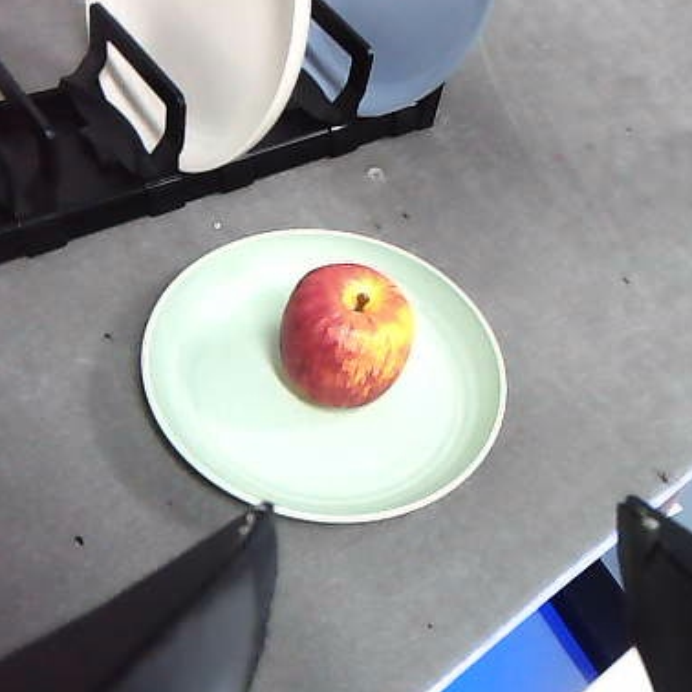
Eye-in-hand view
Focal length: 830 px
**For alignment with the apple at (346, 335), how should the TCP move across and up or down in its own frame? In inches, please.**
2.1 in to the left, 2.6 in down.

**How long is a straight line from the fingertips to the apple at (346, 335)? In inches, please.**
Approximately 11.7 in.

